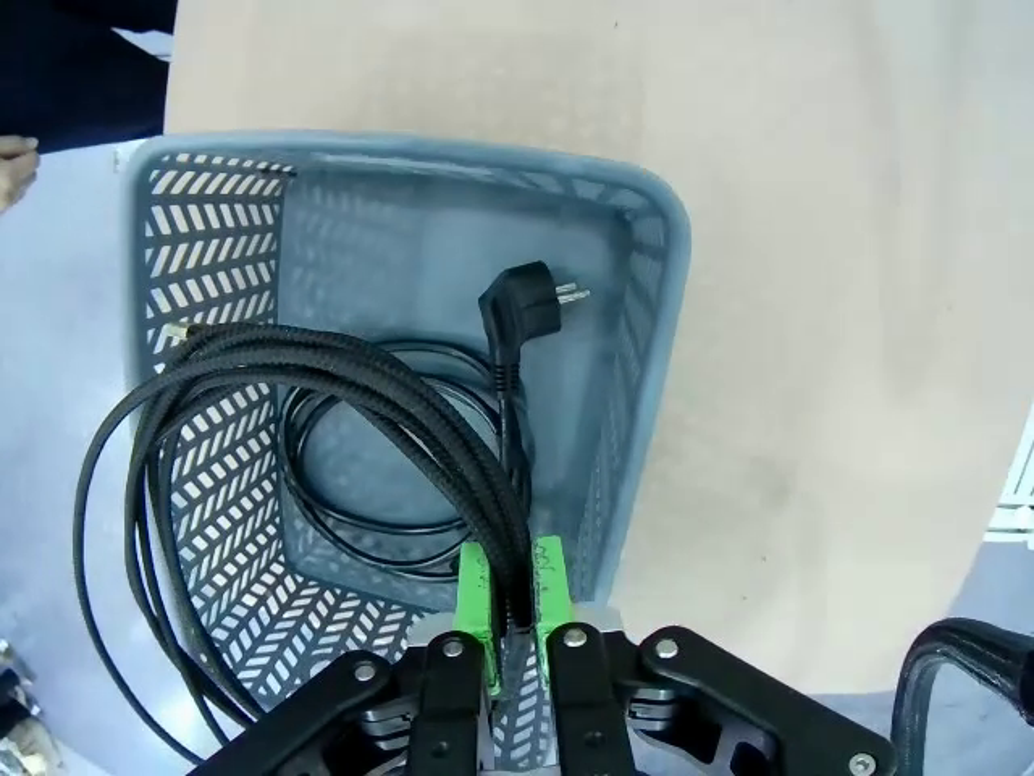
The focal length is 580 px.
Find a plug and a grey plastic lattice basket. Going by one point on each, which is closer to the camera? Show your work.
Plug: pixel (522, 299), depth: about 26.8 cm
Grey plastic lattice basket: pixel (375, 238), depth: about 31.0 cm
Comparison: 26.8 < 31.0
Closer: plug
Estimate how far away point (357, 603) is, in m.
0.38
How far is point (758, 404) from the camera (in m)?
0.31
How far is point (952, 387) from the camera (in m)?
0.29
